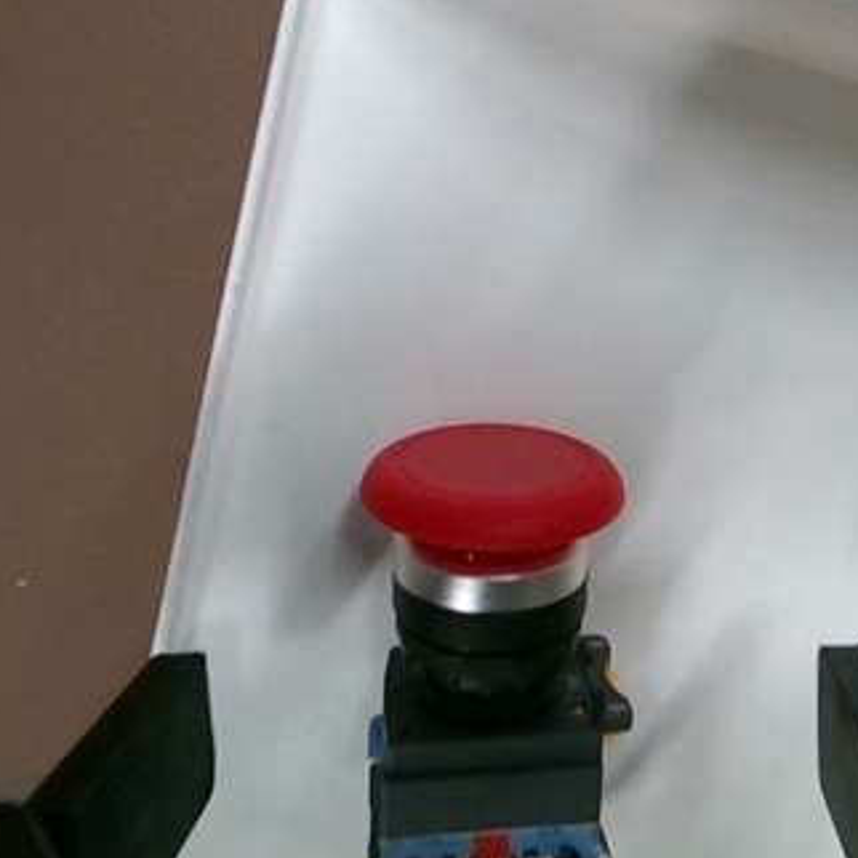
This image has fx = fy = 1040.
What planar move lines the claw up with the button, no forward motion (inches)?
0.1 in to the left, 1.3 in up

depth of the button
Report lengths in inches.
5.7 in

